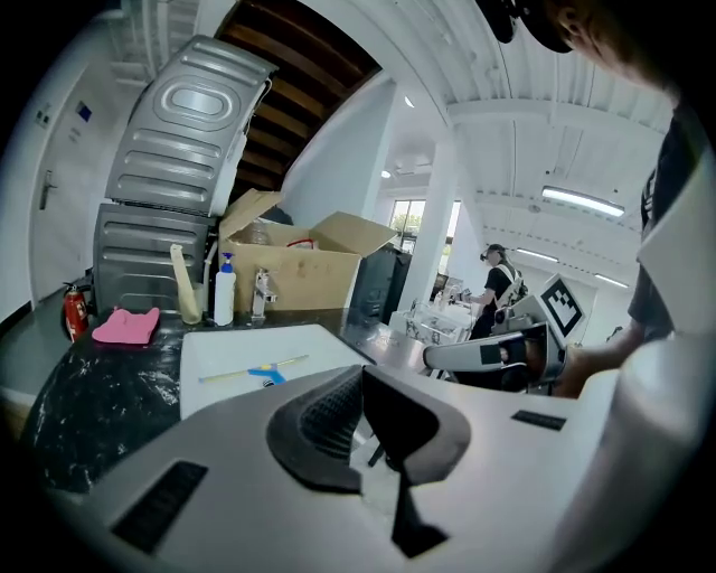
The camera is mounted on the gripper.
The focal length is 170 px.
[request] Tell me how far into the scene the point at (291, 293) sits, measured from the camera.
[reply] That's 0.617 m.
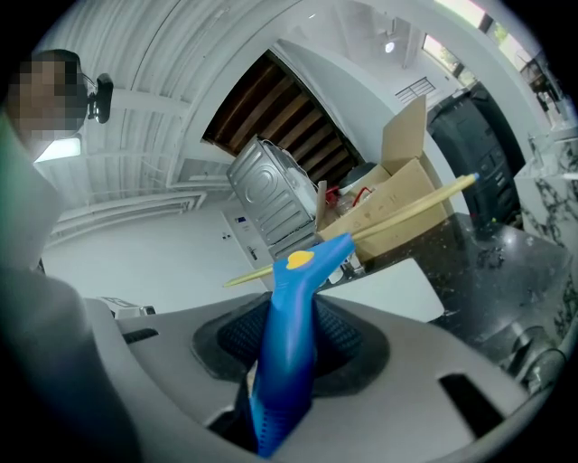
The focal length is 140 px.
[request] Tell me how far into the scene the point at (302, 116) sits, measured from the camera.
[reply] That's 1.478 m.
